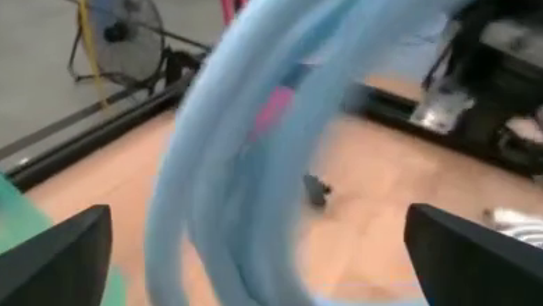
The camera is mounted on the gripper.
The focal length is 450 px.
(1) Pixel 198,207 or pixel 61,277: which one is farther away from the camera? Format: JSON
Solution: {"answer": "pixel 198,207"}
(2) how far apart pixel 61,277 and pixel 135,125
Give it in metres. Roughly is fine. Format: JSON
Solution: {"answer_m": 0.51}
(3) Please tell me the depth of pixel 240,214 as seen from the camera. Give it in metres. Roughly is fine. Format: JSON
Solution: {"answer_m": 0.11}
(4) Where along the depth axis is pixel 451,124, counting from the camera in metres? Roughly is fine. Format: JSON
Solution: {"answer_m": 0.64}
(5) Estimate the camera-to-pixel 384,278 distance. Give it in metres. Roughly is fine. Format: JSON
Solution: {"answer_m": 0.43}
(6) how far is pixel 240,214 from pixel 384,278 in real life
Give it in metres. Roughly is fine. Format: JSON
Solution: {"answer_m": 0.35}
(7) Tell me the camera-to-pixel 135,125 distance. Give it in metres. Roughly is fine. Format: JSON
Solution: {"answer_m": 0.56}
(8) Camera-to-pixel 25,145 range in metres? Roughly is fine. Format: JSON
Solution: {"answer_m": 1.88}
